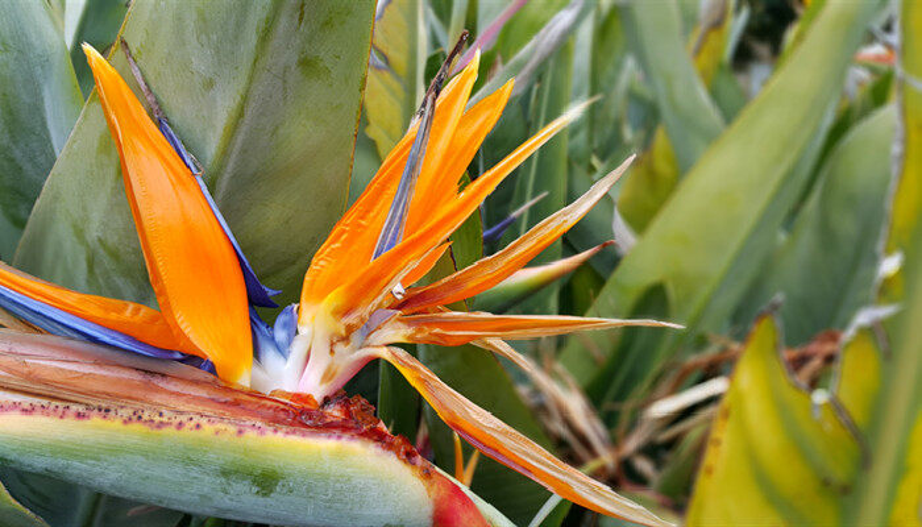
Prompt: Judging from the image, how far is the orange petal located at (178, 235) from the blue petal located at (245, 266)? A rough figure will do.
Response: 21 mm.

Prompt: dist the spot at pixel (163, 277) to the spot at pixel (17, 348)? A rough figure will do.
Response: 41 mm.

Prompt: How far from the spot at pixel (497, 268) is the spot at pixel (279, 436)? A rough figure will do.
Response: 77 mm.

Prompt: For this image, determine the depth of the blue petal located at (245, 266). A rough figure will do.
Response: 335 mm.

